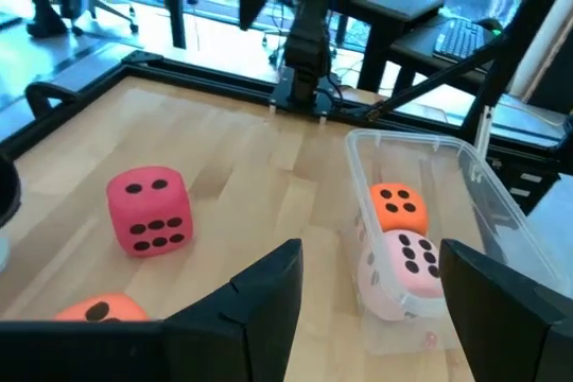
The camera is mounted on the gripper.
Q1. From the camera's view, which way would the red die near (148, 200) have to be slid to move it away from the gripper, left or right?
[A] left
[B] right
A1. [A]

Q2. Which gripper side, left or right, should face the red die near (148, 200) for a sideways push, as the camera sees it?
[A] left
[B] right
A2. [A]

